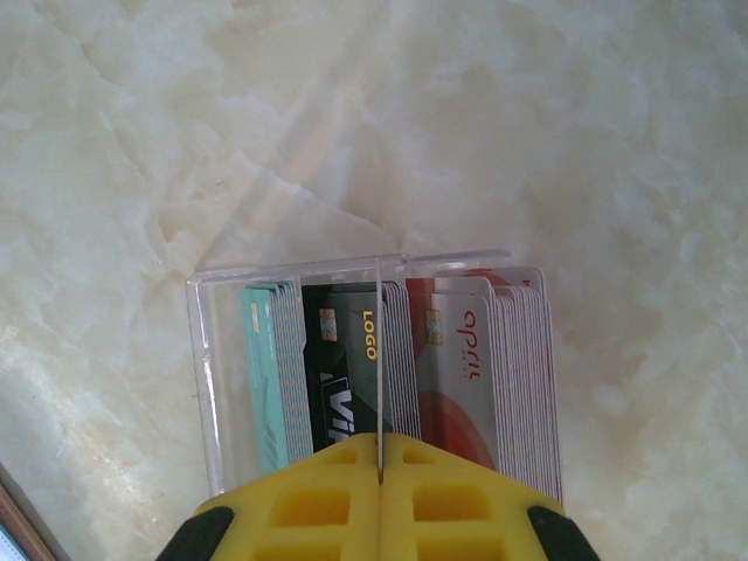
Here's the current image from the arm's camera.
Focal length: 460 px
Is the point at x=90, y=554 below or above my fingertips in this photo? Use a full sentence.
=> The point at x=90, y=554 appears below the fingertips in the photo.
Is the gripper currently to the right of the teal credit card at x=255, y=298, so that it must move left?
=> yes
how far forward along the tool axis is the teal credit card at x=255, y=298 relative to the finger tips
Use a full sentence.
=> The approach depth from the fingertips to the teal credit card at x=255, y=298 is about 7.2cm.
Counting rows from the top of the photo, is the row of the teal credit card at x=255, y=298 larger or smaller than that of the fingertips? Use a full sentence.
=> The row number is smaller for the teal credit card at x=255, y=298.
